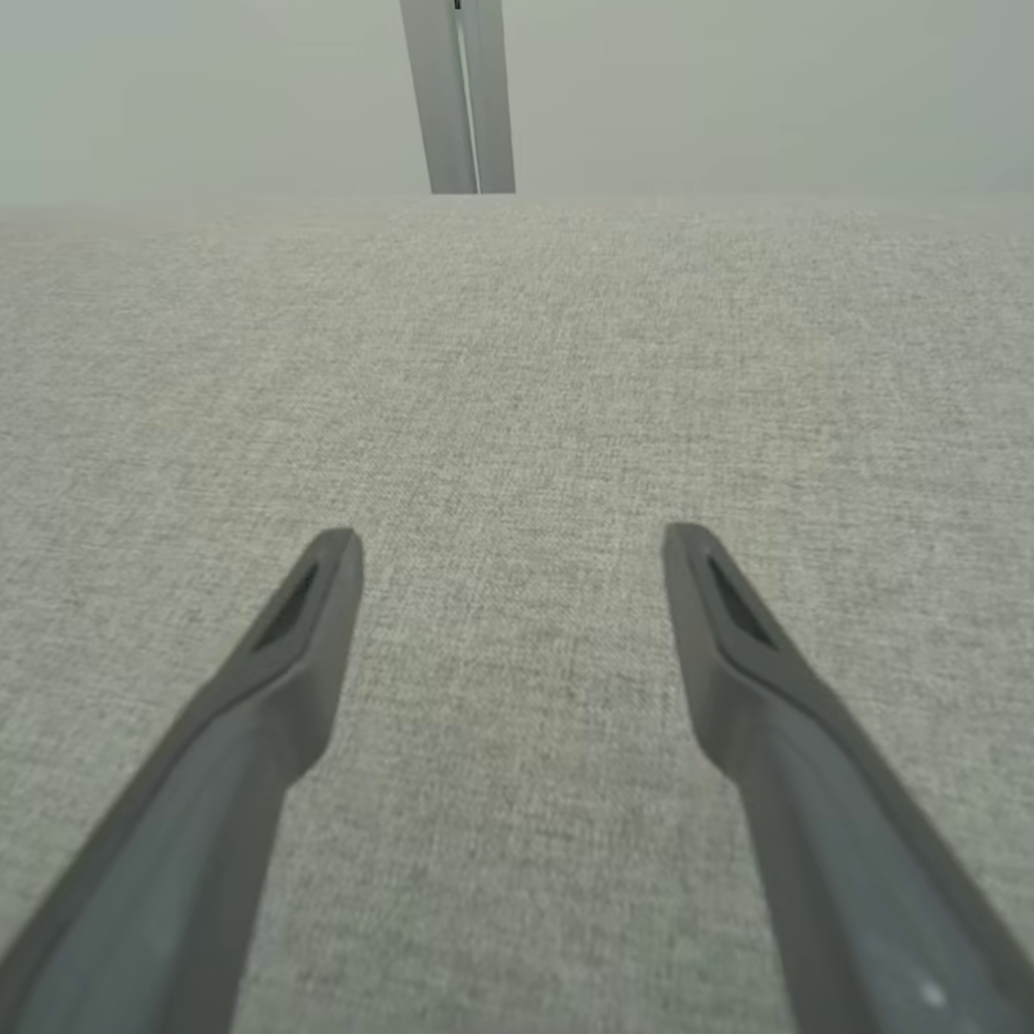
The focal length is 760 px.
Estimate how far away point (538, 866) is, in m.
0.104
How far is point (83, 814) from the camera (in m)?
0.116
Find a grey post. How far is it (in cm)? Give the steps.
Location: (454, 62)
Opposite edges: (410, 69), (505, 61)
Size in pixels = √((505 - 410)² + (69 - 61)²) = 95 px
True size ≈ 7.4 cm
Depth = focal length × true size / size in pixels = 760 × 7.4 / 95 = 59.2 cm
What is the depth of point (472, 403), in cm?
18.2
